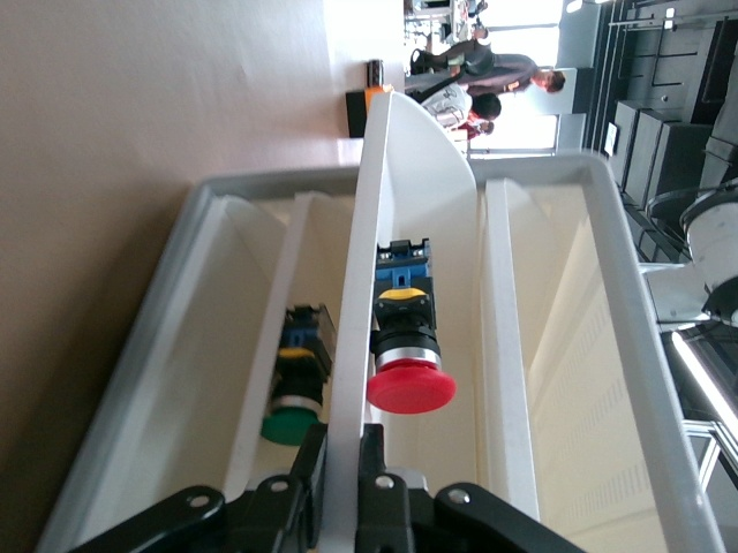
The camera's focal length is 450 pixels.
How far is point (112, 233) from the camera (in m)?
0.257
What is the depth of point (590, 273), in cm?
27.9
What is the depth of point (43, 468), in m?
0.218
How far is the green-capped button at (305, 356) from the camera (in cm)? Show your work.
True span ≈ 8.0 cm
Edges: (286, 445), (316, 306)
Apparent span = √((316 − 286)² + (445 − 306)²) = 142 px
Distance = focal length × true span / apparent span = 450 × 8.0 / 142 = 25.4 cm
